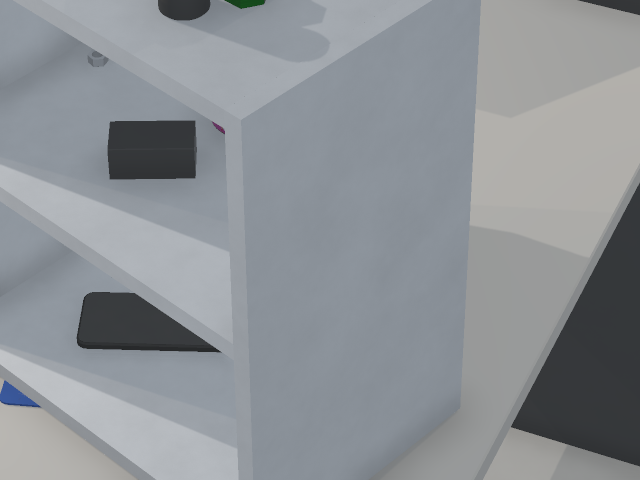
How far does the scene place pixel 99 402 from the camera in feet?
6.727

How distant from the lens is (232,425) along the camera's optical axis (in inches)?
79.83

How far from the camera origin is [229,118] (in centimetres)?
162.2

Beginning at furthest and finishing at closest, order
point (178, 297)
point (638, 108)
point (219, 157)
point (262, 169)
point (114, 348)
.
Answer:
point (638, 108)
point (114, 348)
point (219, 157)
point (178, 297)
point (262, 169)

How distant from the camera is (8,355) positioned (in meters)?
2.097

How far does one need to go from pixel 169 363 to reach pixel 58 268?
0.571 feet

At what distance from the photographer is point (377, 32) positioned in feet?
5.550

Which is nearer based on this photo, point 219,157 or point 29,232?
point 219,157

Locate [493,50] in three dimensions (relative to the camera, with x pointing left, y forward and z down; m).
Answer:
(-0.190, 2.487, -0.207)

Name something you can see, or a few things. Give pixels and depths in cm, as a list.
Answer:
- box [152, 149]: 190.5 cm

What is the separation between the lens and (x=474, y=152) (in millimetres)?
2352

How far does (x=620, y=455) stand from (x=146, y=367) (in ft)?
3.482

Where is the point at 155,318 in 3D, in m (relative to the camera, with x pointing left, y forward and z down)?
(0.153, 2.122, 0.073)

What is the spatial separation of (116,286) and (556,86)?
56.2cm

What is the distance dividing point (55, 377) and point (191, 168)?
0.276 meters

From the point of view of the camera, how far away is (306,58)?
166.8 centimetres

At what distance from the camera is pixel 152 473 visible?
1.984m
